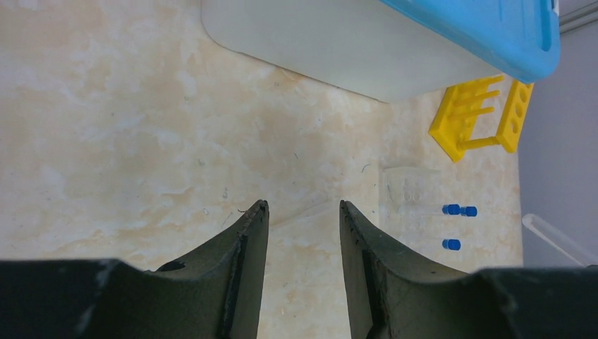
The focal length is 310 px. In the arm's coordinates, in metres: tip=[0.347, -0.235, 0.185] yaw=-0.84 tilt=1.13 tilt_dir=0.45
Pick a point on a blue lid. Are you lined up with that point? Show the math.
Blue lid: pixel (505, 30)
Spot straight below the gripper: (213, 216)
Gap right in the picture ≈ 0.172 m
Gap up in the picture ≈ 0.145 m
Picture right, in the arm's axes = (cos(yaw), sin(yaw)) = (cos(-0.84), sin(-0.84)) = (0.667, -0.745)
Picture up, in the arm's axes = (-sin(yaw), cos(yaw)) = (0.745, 0.667)
Move = gap right * picture right + gap up * picture up = 0.172 * (0.667, -0.745) + 0.145 * (0.745, 0.667) = (0.223, -0.031) m
New position = tip + move = (0.347, -0.235) + (0.223, -0.031) = (0.570, -0.266) m
Distance to move = sqrt(0.223^2 + (-0.031)^2) = 0.225 m
Lined up (within 0.02 m)? 0.225 >= 0.02, so no
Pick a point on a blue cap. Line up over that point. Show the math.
Blue cap: pixel (451, 244)
Spot straight below the gripper: (213, 216)
Gap right in the picture ≈ 0.250 m
Gap up in the picture ≈ -0.028 m
Picture right, in the arm's axes = (cos(yaw), sin(yaw)) = (cos(-0.84), sin(-0.84)) = (0.667, -0.745)
Picture up, in the arm's axes = (-sin(yaw), cos(yaw)) = (0.745, 0.667)
Move = gap right * picture right + gap up * picture up = 0.250 * (0.667, -0.745) + (-0.028) * (0.745, 0.667) = (0.146, -0.205) m
New position = tip + move = (0.347, -0.235) + (0.146, -0.205) = (0.493, -0.440) m
Distance to move = sqrt(0.146^2 + (-0.205)^2) = 0.252 m
Lined up already (within 0.02 m)? 0.252 >= 0.02, so no
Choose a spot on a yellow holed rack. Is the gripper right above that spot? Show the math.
Yellow holed rack: pixel (451, 128)
Spot straight below the gripper: (213, 216)
Gap right in the picture ≈ 0.363 m
Gap up in the picture ≈ 0.144 m
Picture right, in the arm's axes = (cos(yaw), sin(yaw)) = (cos(-0.84), sin(-0.84)) = (0.667, -0.745)
Picture up, in the arm's axes = (-sin(yaw), cos(yaw)) = (0.745, 0.667)
Move = gap right * picture right + gap up * picture up = 0.363 * (0.667, -0.745) + 0.144 * (0.745, 0.667) = (0.349, -0.174) m
New position = tip + move = (0.347, -0.235) + (0.349, -0.174) = (0.696, -0.409) m
Distance to move = sqrt(0.349^2 + (-0.174)^2) = 0.390 m
Lined up (within 0.02 m)? 0.390 >= 0.02, so no
